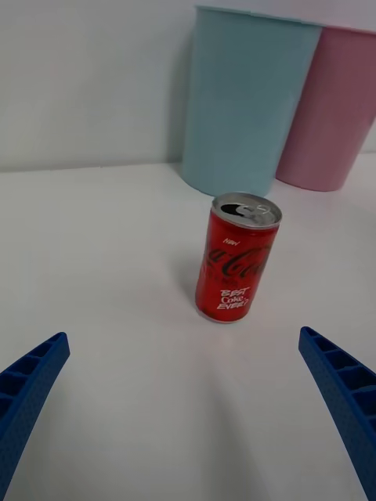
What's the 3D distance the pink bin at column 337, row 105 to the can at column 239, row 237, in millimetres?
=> 347 millimetres.
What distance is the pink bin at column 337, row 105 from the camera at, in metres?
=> 0.44 metres.
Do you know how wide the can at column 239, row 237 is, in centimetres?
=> 5 centimetres.
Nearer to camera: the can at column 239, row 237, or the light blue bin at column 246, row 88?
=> The can.
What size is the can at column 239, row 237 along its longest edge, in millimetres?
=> 109 millimetres.
